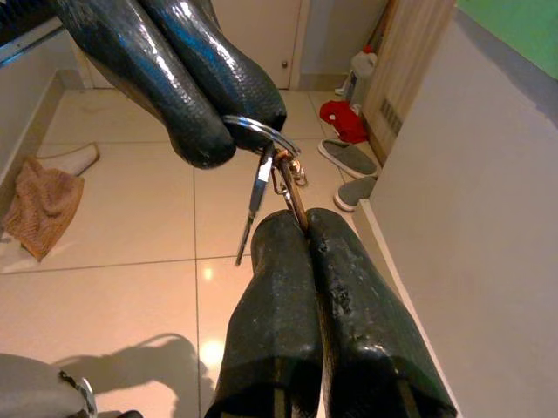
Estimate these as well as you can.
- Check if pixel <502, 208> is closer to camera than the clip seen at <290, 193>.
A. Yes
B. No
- B
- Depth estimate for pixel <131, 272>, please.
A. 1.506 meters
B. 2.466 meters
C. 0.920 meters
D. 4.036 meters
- C
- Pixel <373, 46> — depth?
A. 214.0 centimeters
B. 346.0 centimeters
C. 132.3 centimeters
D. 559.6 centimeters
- C
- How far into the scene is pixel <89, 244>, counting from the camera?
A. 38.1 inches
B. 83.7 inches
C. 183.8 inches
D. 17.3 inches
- A
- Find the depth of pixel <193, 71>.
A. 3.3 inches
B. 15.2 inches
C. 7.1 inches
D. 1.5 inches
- A
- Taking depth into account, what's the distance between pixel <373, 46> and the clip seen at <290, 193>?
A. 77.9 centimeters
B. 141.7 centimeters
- B
